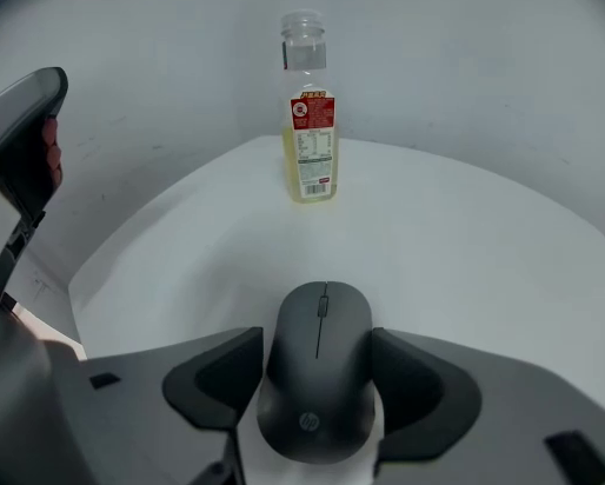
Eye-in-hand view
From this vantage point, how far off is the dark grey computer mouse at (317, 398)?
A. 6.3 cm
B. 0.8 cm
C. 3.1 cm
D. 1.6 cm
A
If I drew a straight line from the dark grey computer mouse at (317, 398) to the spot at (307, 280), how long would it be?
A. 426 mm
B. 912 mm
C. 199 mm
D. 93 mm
D
